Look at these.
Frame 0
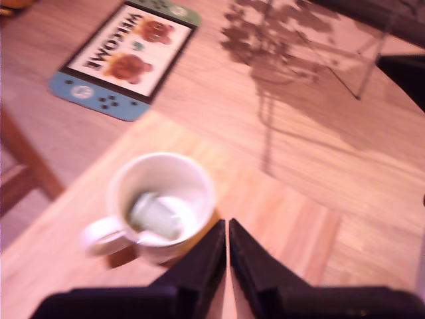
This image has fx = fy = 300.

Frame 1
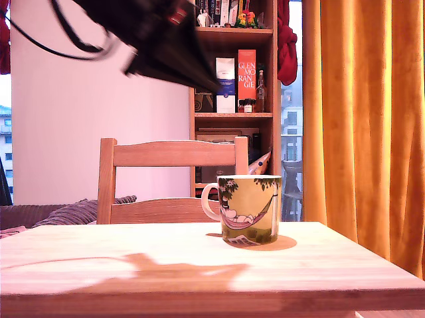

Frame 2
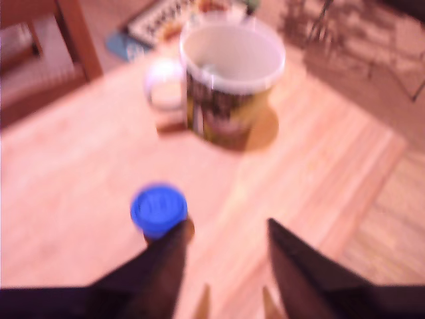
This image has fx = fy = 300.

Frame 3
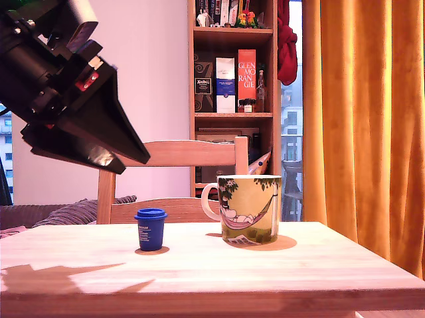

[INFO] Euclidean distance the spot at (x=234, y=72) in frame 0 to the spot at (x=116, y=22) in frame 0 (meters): 0.66
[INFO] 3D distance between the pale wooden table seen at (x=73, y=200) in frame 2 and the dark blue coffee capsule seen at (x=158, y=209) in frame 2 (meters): 0.08
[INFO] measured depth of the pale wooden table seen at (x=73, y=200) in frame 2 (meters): 0.22
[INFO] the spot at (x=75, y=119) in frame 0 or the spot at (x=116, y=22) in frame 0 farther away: spot at (x=116, y=22) in frame 0
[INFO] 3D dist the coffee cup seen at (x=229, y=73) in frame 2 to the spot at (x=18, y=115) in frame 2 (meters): 0.31
